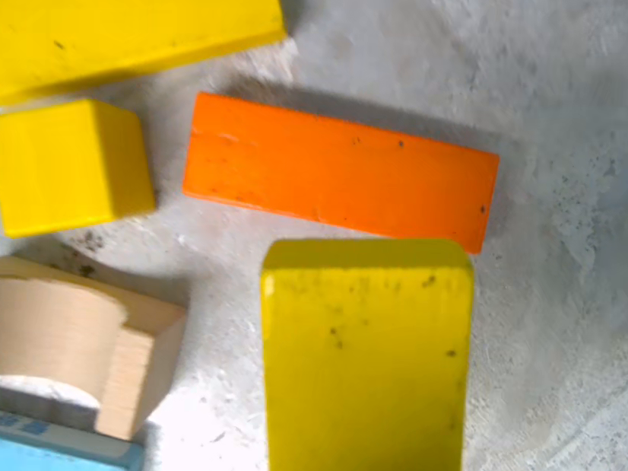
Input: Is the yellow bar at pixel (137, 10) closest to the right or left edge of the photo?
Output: left
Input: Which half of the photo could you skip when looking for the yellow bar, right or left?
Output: right
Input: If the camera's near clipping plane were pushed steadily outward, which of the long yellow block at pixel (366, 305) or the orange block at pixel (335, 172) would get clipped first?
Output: the long yellow block
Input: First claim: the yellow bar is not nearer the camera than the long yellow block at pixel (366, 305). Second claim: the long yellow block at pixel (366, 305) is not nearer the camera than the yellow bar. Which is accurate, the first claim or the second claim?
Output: the first claim
